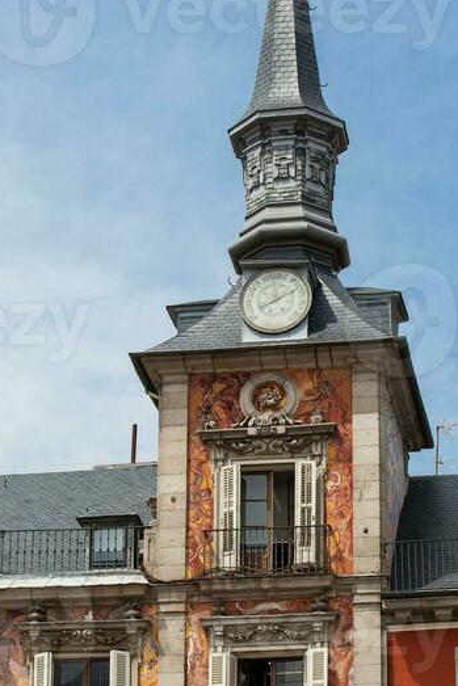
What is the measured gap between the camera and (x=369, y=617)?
42.1 meters

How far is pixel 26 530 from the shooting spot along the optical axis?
46427mm

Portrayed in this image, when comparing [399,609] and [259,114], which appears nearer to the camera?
[399,609]

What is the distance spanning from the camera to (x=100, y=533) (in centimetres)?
4529

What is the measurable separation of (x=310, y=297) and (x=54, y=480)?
837cm

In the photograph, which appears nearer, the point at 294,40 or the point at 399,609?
the point at 399,609

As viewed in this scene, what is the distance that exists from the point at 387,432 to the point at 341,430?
146cm

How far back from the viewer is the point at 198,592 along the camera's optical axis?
42916 millimetres

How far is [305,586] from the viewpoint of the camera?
42387 millimetres

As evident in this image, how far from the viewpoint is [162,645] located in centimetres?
4275

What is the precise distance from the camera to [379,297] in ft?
155

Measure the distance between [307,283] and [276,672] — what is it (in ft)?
29.0

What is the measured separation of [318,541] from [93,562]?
5293mm

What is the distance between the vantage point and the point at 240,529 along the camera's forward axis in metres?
43.4

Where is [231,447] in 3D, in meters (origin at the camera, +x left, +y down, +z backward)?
(-0.06, 2.24, -44.08)

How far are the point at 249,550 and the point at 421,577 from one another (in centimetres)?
364

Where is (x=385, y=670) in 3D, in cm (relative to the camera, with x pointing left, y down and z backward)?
(-316, 664, -4172)

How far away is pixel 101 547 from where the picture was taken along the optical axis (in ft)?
148

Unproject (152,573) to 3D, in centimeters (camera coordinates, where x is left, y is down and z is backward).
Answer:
(160, 486, -4354)

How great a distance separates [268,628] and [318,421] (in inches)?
182
